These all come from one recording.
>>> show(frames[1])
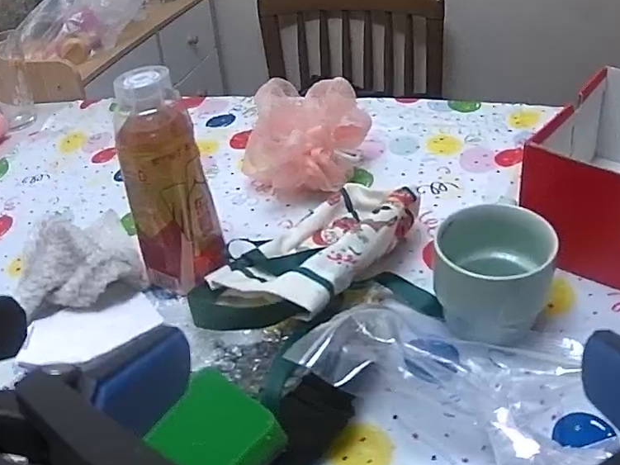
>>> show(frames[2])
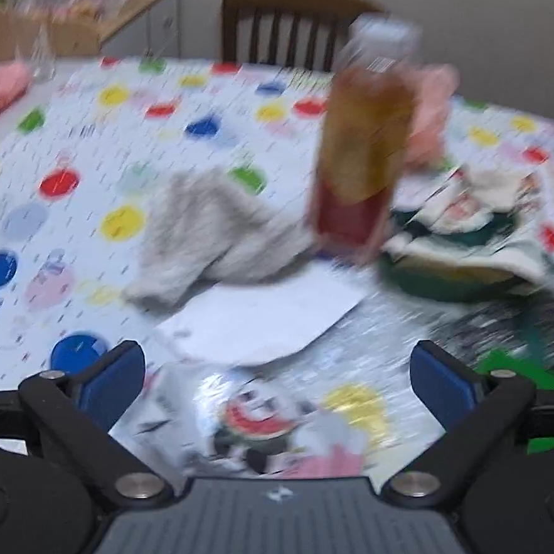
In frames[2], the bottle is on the right.
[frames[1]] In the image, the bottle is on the left.
